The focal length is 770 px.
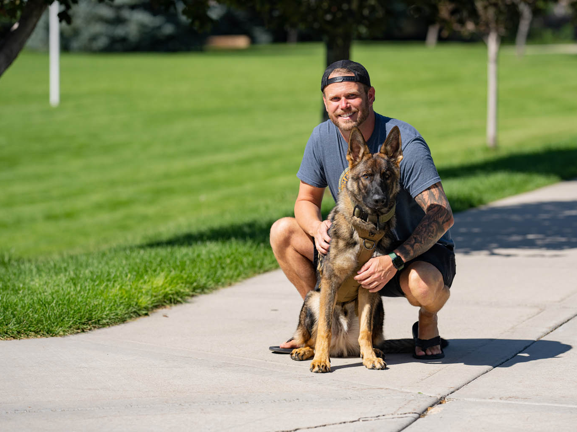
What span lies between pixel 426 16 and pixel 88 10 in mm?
43735

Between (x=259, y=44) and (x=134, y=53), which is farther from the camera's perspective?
(x=259, y=44)

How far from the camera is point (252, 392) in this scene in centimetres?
407

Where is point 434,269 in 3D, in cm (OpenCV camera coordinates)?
(87, 32, 456)

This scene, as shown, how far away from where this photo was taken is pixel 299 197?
5074 mm

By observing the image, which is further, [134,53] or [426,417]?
[134,53]

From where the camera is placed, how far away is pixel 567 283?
21.3 ft

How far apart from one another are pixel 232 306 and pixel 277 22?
5.87 metres

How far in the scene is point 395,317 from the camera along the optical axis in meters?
5.82

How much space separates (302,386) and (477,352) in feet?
4.21

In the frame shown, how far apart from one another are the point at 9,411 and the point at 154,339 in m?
1.51

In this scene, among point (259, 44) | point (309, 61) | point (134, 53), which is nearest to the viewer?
point (309, 61)

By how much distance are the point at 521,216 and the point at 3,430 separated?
7.56 m

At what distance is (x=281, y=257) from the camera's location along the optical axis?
5067 mm

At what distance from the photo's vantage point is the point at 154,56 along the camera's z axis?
47646mm

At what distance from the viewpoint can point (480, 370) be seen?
4.41 metres

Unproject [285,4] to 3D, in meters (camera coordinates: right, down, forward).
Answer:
(-0.04, -2.65, 9.63)

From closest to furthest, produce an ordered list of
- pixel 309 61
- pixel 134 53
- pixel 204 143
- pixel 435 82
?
pixel 204 143 → pixel 435 82 → pixel 309 61 → pixel 134 53

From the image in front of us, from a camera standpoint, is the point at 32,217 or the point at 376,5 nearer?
the point at 376,5

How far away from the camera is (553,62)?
44.1 meters

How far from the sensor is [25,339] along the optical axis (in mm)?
5223

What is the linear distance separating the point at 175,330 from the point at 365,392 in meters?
1.86

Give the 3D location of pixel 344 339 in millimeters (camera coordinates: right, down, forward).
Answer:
(350, 769, 4784)
